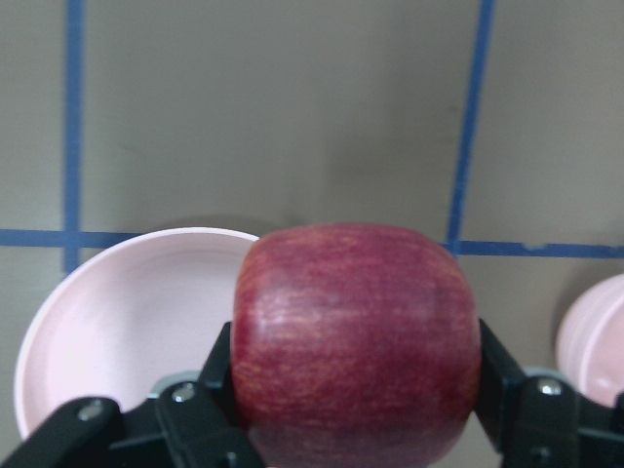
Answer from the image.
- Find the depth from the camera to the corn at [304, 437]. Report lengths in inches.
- I can't spot any corn.
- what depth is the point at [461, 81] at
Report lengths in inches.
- Its depth is about 11.5 in.
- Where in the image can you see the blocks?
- I don't see any blocks in this image.
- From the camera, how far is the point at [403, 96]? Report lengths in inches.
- Close to 11.4 in.
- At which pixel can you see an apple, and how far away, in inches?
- [356, 337], 4.4 in
